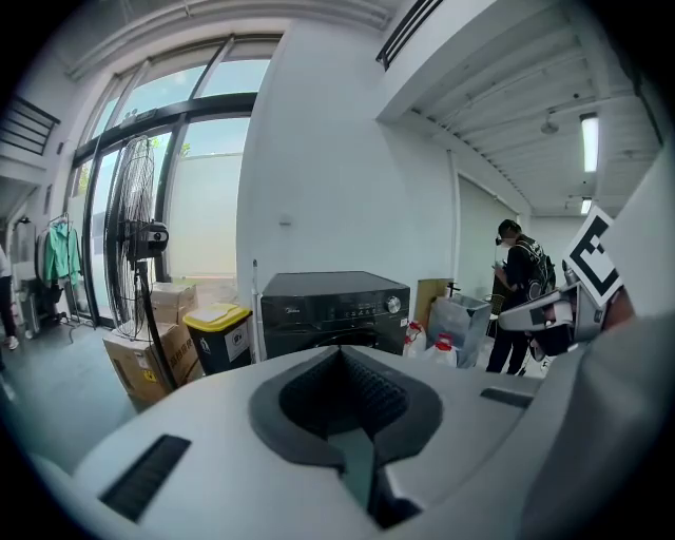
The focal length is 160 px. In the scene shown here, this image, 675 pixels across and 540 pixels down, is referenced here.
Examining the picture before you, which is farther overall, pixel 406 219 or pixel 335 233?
pixel 406 219

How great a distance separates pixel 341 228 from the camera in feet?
4.224

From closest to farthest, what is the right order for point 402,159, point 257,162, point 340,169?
point 257,162 < point 340,169 < point 402,159

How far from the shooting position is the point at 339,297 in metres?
0.544

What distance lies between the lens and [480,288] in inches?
89.06

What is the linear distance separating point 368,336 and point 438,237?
5.214ft

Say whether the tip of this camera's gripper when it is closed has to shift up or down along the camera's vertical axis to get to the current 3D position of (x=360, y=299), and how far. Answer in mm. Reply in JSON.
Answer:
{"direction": "down", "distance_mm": 50}

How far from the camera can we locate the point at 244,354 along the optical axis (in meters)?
1.016

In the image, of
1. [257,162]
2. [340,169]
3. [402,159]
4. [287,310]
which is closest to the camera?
[287,310]

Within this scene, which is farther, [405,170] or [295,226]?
[405,170]

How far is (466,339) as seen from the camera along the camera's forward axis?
47.52 inches

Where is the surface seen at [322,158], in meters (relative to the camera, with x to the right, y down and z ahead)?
(-0.137, -0.930, 1.162)

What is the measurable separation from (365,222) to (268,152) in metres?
0.993

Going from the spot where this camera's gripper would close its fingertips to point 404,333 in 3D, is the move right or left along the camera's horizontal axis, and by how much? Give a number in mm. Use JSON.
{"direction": "right", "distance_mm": 289}

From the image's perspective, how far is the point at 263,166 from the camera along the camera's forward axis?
3.426 ft

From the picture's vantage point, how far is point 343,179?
123.6 centimetres

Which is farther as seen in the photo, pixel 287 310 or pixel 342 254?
pixel 342 254

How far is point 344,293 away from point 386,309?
7.62 inches

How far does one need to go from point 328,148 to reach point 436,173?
1.284 m

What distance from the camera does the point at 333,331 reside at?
551mm

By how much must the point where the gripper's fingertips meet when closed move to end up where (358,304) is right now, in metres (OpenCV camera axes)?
(0.062, 0.069, 0.455)

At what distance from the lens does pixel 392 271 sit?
4.889ft

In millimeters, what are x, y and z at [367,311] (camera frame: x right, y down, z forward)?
(108, 154, 579)

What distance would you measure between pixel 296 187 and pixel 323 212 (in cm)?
29.0

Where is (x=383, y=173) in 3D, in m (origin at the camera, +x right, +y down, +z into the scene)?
(0.417, -0.909, 1.329)

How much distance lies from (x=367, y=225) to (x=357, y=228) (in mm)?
105

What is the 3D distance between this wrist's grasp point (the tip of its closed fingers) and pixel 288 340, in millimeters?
487
